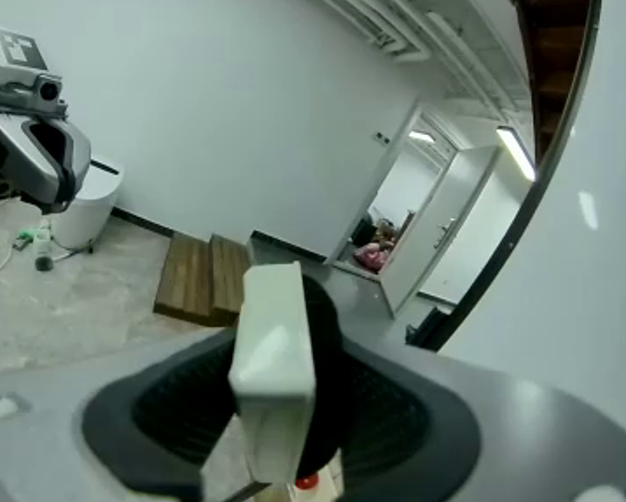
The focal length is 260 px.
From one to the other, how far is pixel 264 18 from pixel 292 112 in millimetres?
842

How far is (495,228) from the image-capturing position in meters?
3.710

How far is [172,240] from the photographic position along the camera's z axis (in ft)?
6.852

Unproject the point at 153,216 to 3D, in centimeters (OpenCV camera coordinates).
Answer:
(-142.2, -27.3, 208.5)

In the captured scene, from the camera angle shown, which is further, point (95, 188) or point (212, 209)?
point (212, 209)

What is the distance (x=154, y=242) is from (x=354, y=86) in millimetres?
2289

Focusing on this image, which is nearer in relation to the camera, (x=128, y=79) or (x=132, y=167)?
(x=128, y=79)

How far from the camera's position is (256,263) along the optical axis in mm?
2159

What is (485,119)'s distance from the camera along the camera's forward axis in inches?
97.37

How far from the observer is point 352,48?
1939 millimetres

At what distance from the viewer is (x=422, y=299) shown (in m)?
3.838

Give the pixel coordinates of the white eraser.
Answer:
[271,350]

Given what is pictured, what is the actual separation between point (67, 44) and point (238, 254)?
2309mm

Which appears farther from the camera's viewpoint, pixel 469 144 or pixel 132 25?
pixel 469 144

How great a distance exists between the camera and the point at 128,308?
53.69 inches

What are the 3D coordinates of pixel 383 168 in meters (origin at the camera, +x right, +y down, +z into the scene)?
(0.762, -0.848, 2.663)

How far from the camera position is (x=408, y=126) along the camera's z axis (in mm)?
2515

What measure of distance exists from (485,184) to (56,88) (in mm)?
2965
